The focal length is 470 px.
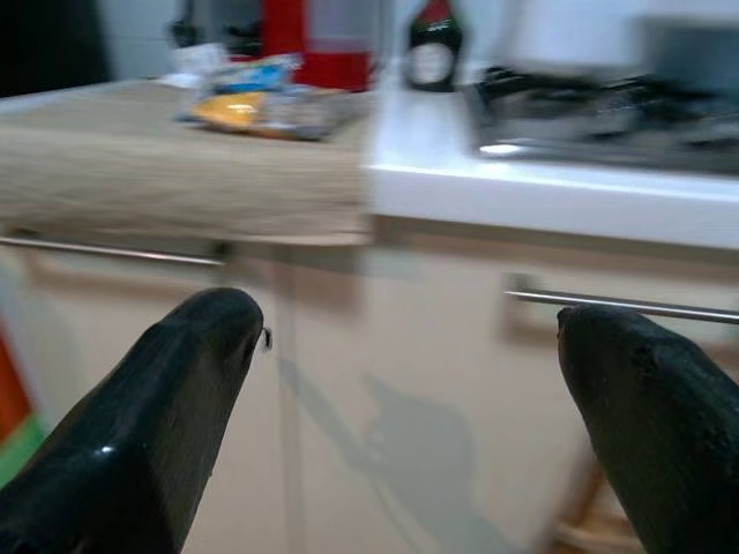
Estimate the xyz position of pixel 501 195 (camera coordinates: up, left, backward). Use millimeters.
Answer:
(53, -97, -339)

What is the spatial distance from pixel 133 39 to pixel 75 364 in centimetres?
64.9

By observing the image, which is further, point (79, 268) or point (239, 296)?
point (79, 268)

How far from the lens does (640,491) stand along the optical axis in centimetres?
7.4

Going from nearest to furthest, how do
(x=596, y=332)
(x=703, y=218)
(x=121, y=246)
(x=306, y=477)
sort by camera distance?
(x=596, y=332) → (x=703, y=218) → (x=121, y=246) → (x=306, y=477)

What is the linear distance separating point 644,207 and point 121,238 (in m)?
0.410

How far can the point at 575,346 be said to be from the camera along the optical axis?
0.096m

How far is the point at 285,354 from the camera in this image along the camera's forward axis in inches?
17.59

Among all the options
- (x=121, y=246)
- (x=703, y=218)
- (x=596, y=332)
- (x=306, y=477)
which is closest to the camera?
(x=596, y=332)

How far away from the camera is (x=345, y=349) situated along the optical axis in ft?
1.429

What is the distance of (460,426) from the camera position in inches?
18.24

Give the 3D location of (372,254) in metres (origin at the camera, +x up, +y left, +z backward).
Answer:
(0.011, -0.003, -0.383)

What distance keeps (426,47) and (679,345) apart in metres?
0.700

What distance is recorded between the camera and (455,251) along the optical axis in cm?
37.2

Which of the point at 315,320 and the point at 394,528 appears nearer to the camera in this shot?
the point at 315,320

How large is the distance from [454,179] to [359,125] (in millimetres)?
145

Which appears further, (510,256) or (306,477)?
(306,477)

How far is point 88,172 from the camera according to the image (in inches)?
14.11

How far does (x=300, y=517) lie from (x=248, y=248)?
36.8 cm

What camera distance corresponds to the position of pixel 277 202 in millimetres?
346

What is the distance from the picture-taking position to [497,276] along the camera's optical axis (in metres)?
0.378

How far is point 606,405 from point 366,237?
30.0 centimetres

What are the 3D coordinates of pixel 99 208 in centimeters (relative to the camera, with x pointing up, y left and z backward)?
(4.7, 21.4, -37.2)
